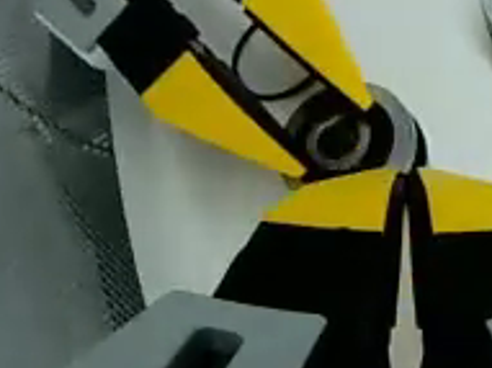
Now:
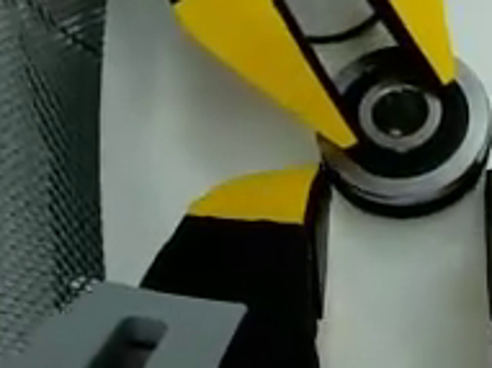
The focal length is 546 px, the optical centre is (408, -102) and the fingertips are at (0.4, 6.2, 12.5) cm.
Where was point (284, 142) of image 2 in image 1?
[261, 183]
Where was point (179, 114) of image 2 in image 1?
[183, 178]
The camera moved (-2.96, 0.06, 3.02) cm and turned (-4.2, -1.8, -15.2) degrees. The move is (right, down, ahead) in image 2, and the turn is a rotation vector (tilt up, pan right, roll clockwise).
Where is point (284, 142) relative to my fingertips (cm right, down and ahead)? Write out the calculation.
In image 1: (261, 183)
Lens distortion: too large to triangulate
Depth by eye ≈ 13.5 cm
Right of the camera ≈ -3.4 cm
Down from the camera ≈ 6.6 cm
From the fingertips = (right, down, depth) - fingertips = (-3.4, 6.6, 13.5) - (0.4, 6.2, 12.5) = (-3.8, 0.4, 1.0) cm
Is that point where the fingertips would close? maybe
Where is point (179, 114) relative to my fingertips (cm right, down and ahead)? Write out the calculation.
In image 1: (183, 178)
Lens distortion: too large to triangulate
Depth by eye ≈ 14.3 cm
Right of the camera ≈ -6.8 cm
Down from the camera ≈ 6.4 cm
From the fingertips = (right, down, depth) - fingertips = (-6.8, 6.4, 14.3) - (0.4, 6.2, 12.5) = (-7.2, 0.2, 1.8) cm
Is that point where the fingertips would close? no
